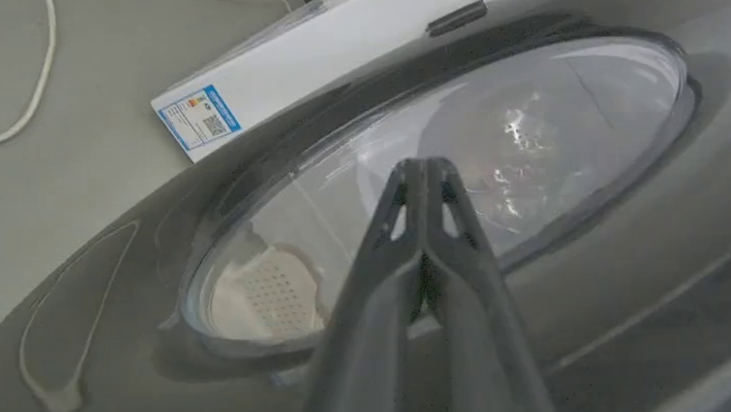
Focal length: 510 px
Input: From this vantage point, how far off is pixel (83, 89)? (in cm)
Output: 67.5 cm
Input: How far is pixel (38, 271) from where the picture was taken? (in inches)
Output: 23.4 in
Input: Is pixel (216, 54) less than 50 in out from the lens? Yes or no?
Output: yes
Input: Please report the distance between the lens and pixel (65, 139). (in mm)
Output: 645 mm
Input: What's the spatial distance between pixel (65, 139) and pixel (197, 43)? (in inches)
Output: 11.0 in
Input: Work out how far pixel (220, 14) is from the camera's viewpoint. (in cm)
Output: 89.4 cm
